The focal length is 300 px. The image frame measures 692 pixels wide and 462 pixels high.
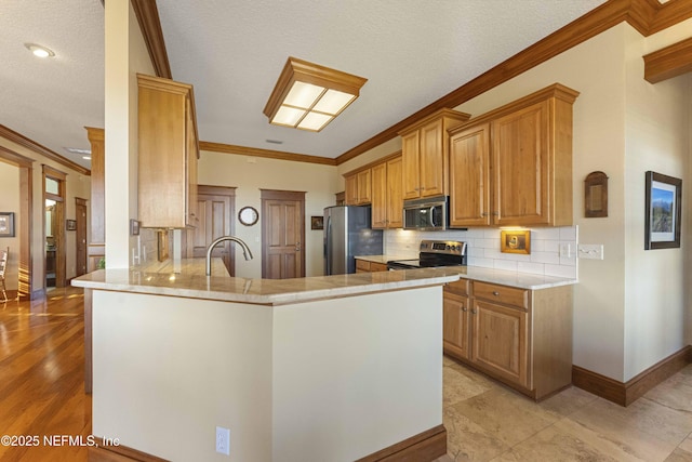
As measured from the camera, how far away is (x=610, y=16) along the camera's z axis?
214 cm

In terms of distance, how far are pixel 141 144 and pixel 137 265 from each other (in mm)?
839

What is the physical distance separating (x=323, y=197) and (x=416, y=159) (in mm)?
3108

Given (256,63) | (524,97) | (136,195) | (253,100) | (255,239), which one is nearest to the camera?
(136,195)

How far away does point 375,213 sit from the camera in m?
4.64

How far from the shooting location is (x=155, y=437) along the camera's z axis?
1.42m

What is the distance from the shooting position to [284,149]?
580cm

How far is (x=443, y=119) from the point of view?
317cm

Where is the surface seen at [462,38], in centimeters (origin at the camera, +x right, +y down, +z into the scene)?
(94, -156, 244)

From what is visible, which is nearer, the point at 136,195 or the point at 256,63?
the point at 136,195

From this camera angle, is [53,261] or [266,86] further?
[53,261]

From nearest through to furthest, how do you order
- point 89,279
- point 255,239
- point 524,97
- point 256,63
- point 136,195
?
1. point 89,279
2. point 136,195
3. point 524,97
4. point 256,63
5. point 255,239

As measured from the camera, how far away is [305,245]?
6117mm

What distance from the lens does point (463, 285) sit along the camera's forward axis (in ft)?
8.75

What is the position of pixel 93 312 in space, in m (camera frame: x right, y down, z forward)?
(-1.22, 0.39, 1.45)

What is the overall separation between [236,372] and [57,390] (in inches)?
83.2

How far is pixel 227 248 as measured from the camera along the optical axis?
5.52 m

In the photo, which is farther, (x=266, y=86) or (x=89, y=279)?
(x=266, y=86)

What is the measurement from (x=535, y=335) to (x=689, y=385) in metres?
1.40

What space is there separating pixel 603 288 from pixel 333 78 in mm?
2888

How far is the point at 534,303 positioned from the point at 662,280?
4.14 feet

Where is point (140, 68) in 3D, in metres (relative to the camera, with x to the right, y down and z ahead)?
(-1.44, -1.13, 2.10)

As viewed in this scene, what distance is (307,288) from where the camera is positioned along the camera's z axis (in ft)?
4.06
